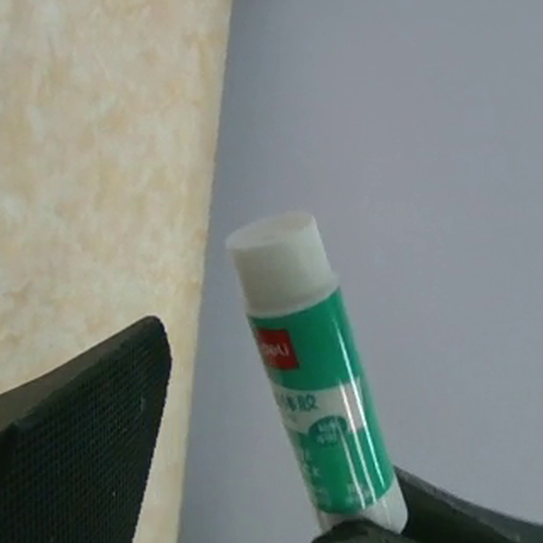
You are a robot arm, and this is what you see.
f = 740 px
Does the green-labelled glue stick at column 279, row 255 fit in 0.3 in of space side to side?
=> No.
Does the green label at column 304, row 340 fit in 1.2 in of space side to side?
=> Yes.
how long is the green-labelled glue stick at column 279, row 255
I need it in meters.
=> 0.066 m.
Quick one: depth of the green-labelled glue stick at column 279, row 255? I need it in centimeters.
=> 13.6 cm.
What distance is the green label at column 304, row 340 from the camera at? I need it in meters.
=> 0.141 m.
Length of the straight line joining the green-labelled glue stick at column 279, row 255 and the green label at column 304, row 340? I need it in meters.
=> 0.018 m.
